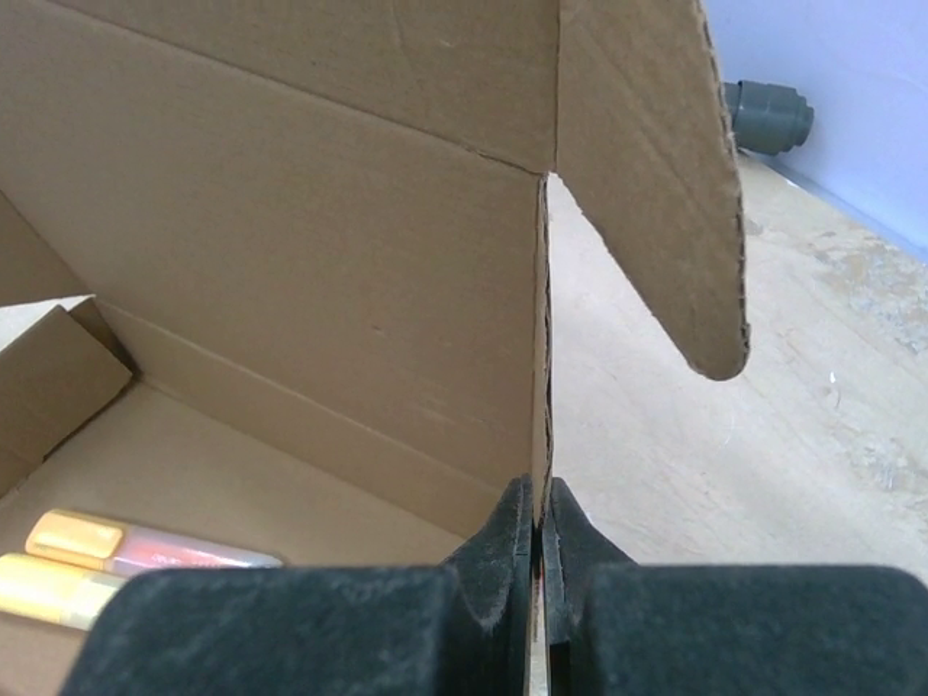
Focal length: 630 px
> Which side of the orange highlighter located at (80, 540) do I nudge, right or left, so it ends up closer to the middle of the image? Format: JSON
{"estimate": "left"}
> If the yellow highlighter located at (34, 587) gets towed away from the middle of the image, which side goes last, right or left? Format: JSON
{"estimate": "right"}
